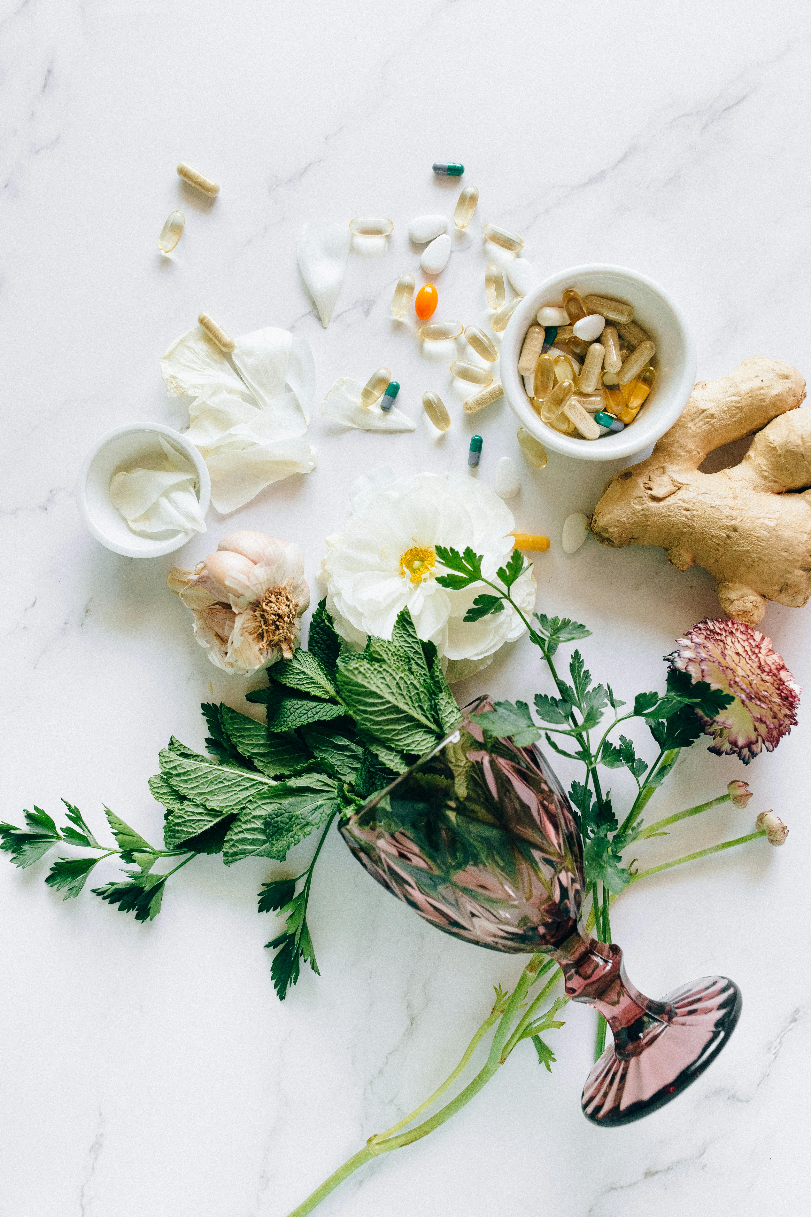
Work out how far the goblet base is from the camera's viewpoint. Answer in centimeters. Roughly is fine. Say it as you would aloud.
Thirty-nine centimetres.

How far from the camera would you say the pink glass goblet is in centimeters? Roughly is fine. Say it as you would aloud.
Thirty-four centimetres.

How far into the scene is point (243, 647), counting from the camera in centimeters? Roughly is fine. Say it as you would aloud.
Forty centimetres.

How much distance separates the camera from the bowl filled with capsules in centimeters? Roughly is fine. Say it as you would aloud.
Forty-two centimetres.

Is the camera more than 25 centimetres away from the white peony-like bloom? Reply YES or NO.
YES.

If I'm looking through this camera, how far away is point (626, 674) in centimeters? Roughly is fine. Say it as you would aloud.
Forty-four centimetres.

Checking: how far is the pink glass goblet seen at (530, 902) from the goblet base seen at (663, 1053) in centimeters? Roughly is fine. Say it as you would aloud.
Ten centimetres.

